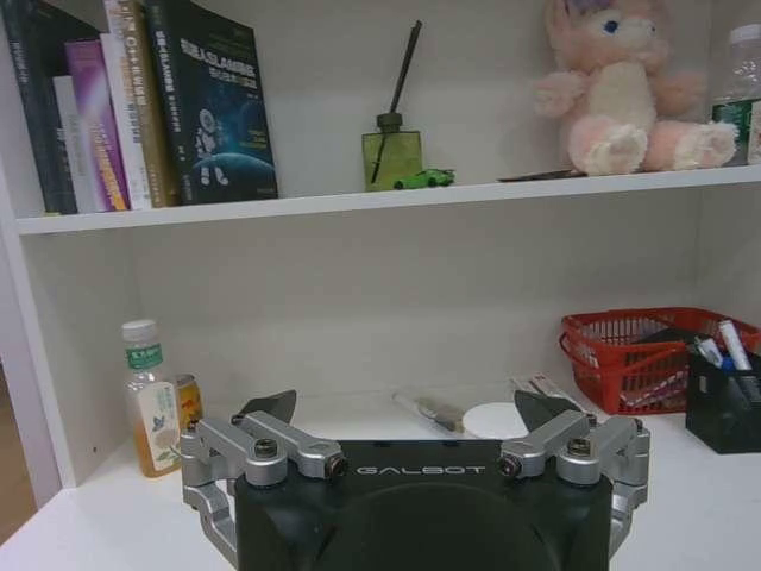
[INFO] the bottle seen at [151, 395] maximum length: 20.4 centimeters.
[INFO] which farther the green reed diffuser or the bottle seen at [151, 395]: The green reed diffuser.
